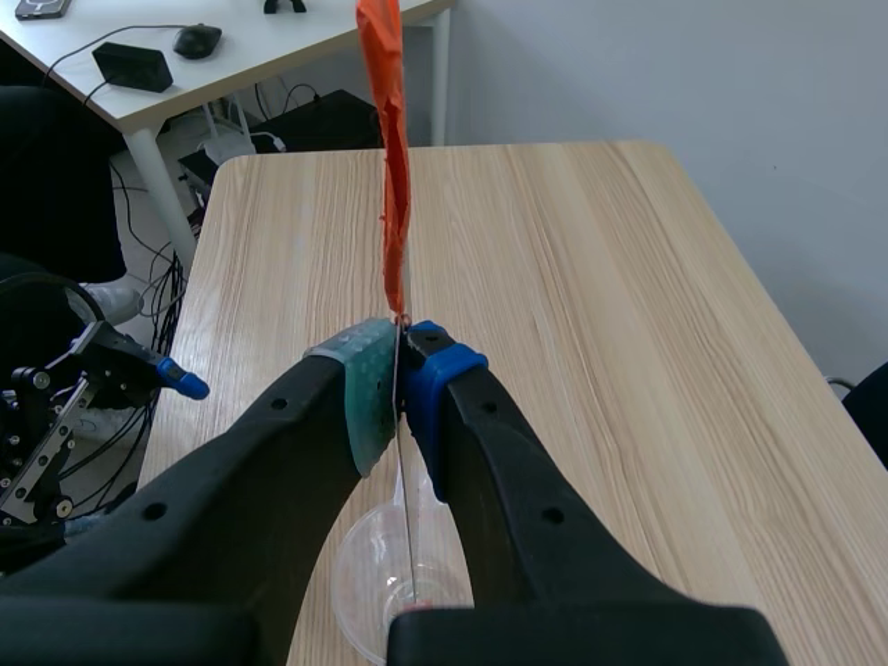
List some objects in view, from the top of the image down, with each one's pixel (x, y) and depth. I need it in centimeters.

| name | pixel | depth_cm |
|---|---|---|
| black computer mouse | [199, 40] | 84.2 |
| white desk | [254, 46] | 89.5 |
| black rectangular box | [118, 64] | 75.6 |
| clear plastic cup | [379, 575] | 38.1 |

